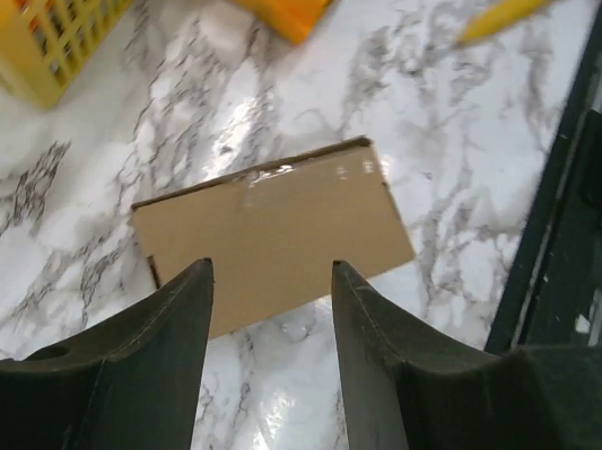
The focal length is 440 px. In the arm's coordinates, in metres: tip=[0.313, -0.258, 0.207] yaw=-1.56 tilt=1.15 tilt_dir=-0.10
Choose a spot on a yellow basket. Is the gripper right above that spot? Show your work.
Yellow basket: pixel (19, 9)
Spot straight below the gripper: (226, 300)
Error right in the picture: about -0.118 m
Error up in the picture: about 0.138 m
Picture right, in the arm's axes = (cos(yaw), sin(yaw)) = (cos(-1.56), sin(-1.56)) = (0.011, -1.000)
Picture up, in the arm's axes = (-sin(yaw), cos(yaw)) = (1.000, 0.011)
Move = error right * picture right + error up * picture up = -0.118 * (0.011, -1.000) + 0.138 * (1.000, 0.011) = (0.137, 0.120) m
New position = tip + move = (0.313, -0.258) + (0.137, 0.120) = (0.450, -0.138) m
Length of the move = sqrt(0.137^2 + 0.120^2) = 0.182 m
Lined up (within 0.02 m)? 0.182 >= 0.02, so no
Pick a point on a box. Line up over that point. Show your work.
Box: pixel (272, 223)
Spot straight below the gripper: (226, 300)
Error right in the picture: about 0.030 m
Error up in the picture: about 0.051 m
Picture right, in the arm's axes = (cos(yaw), sin(yaw)) = (cos(-1.56), sin(-1.56)) = (0.011, -1.000)
Picture up, in the arm's axes = (-sin(yaw), cos(yaw)) = (1.000, 0.011)
Move = error right * picture right + error up * picture up = 0.030 * (0.011, -1.000) + 0.051 * (1.000, 0.011) = (0.051, -0.029) m
New position = tip + move = (0.313, -0.258) + (0.051, -0.029) = (0.364, -0.287) m
Length of the move = sqrt(0.051^2 + (-0.029)^2) = 0.059 m
Already lined up (within 0.02 m)? 0.059 >= 0.02, so no
